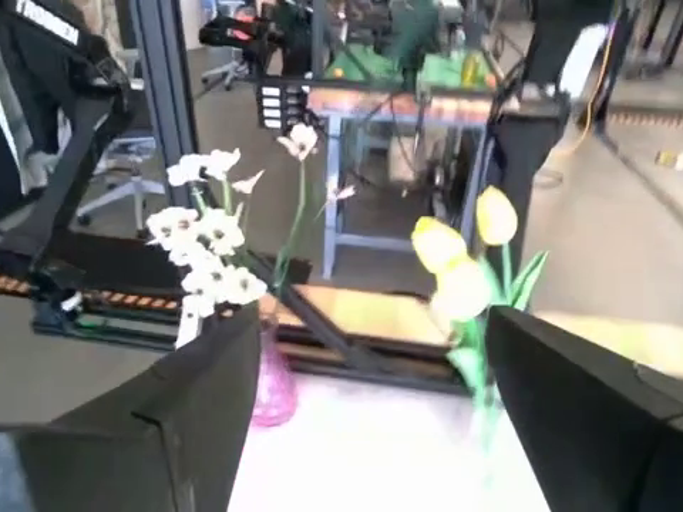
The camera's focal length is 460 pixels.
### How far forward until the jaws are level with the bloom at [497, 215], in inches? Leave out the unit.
11

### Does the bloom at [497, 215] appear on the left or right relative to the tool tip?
right

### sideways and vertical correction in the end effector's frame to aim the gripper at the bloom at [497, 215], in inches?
5 right; 2 down

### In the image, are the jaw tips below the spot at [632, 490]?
no

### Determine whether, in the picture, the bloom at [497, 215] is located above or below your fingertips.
above

